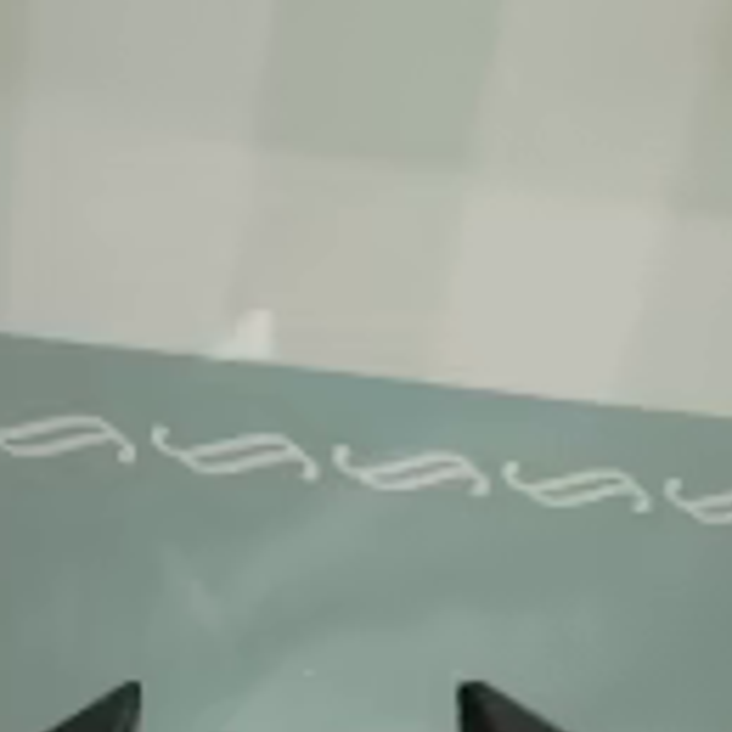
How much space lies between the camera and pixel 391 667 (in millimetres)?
286

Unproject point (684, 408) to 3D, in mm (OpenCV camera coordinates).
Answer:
(68, 9, 283)

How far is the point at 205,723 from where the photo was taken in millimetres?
279

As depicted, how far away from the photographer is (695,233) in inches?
10.65

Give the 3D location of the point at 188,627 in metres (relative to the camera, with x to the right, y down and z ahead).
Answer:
(-0.038, 0.056, 0.271)

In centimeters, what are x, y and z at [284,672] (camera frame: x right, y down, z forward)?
(-1.8, 6.8, 28.0)

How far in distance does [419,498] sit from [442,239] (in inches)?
2.19

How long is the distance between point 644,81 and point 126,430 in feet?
0.398

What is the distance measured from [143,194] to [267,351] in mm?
39

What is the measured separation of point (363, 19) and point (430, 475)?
3.67 inches

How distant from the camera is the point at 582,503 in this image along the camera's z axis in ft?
0.934

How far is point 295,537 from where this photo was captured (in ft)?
0.887

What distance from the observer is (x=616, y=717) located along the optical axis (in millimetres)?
305

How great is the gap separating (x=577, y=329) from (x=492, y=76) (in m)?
0.055

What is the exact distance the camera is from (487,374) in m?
0.269

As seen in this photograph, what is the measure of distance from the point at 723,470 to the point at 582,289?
0.057m

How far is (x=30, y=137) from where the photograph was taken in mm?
234

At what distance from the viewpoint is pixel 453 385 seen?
10.57 inches
